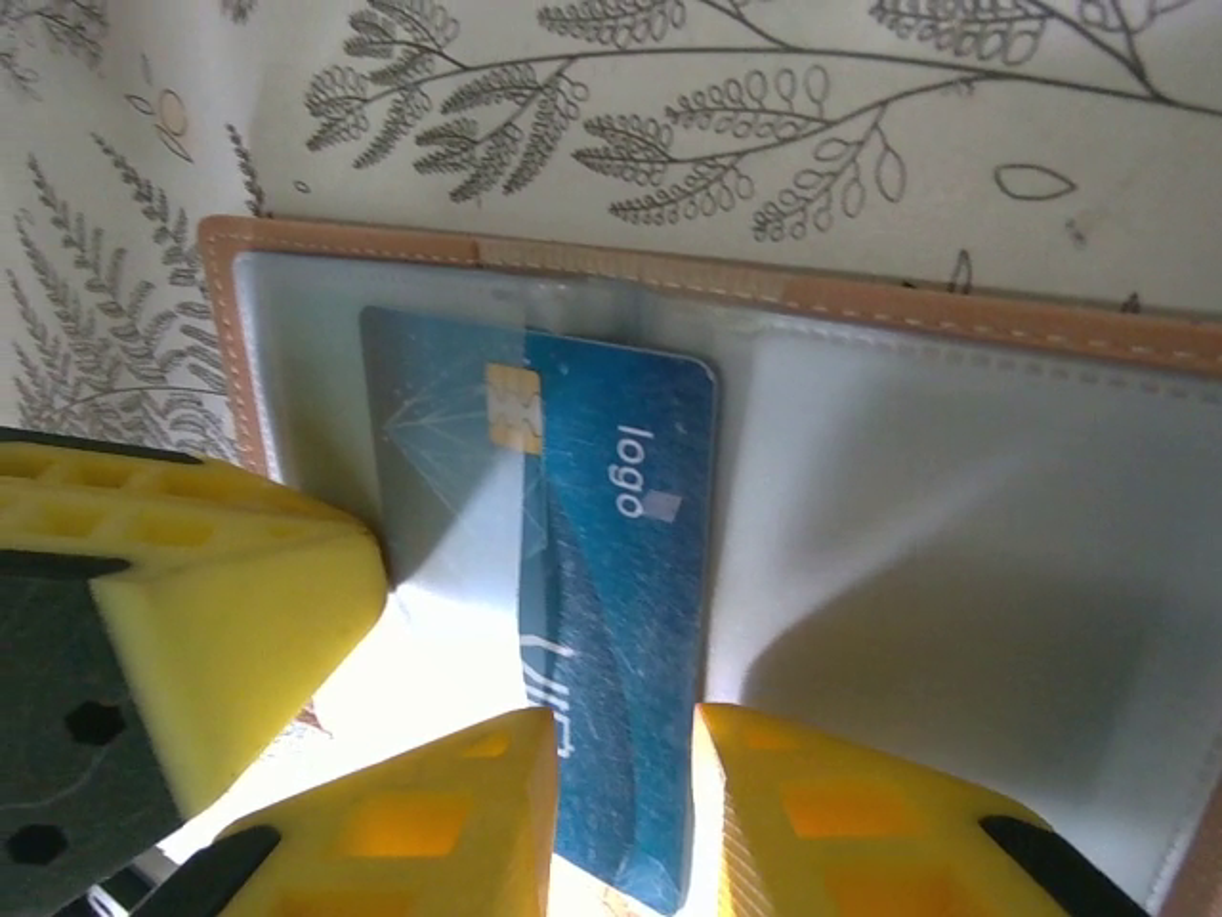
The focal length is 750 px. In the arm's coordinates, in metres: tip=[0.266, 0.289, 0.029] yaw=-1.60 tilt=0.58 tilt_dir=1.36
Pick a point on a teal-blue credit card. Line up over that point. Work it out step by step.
Teal-blue credit card: at (613, 509)
Where the gripper would land: (677, 684)
Offset right in the image ≈ -0.010 m
Offset up in the image ≈ 0.026 m
Image right, in the arm's axes = (cos(yaw), sin(yaw)) = (cos(-1.60), sin(-1.60)) = (-0.029, -1.000)
Image up, in the arm's axes = (-sin(yaw), cos(yaw)) = (1.000, -0.029)
Move = offset right × image right + offset up × image up = -0.010 × (-0.029, -1.000) + 0.026 × (1.000, -0.029) = (0.026, 0.009) m
New position = tip + move = (0.266, 0.289) + (0.026, 0.009) = (0.292, 0.298) m
Length of the move = √(0.026² + 0.009²) = 0.028 m
Lined up before moving (within 0.02 m)? 0.028 ≥ 0.02, so no
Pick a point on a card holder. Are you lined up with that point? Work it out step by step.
Card holder: at (821, 300)
Where the gripper would land: (677, 684)
Offset right in the image ≈ 0.015 m
Offset up in the image ≈ 0.053 m
Image right, in the arm's axes = (cos(yaw), sin(yaw)) = (cos(-1.60), sin(-1.60)) = (-0.029, -1.000)
Image up, in the arm's axes = (-sin(yaw), cos(yaw)) = (1.000, -0.029)
Move = offset right × image right + offset up × image up = 0.015 × (-0.029, -1.000) + 0.053 × (1.000, -0.029) = (0.053, -0.017) m
New position = tip + move = (0.266, 0.289) + (0.053, -0.017) = (0.319, 0.272) m
Length of the move = √(0.053² + (-0.017)²) = 0.056 m
Lined up (within 0.02 m)? 0.056 ≥ 0.02, so no
